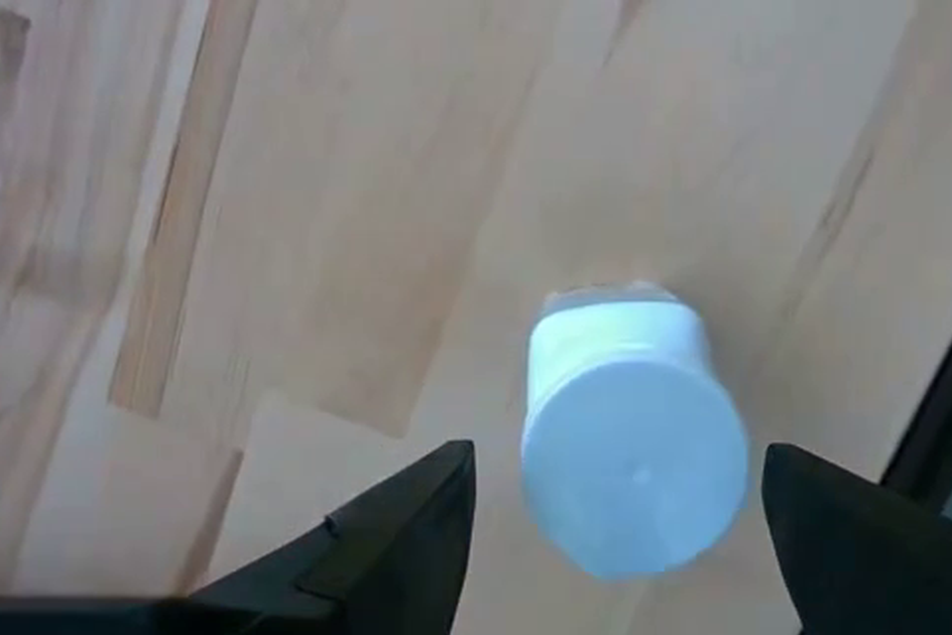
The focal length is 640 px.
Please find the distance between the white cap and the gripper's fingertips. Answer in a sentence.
I'd put it at 5 mm.
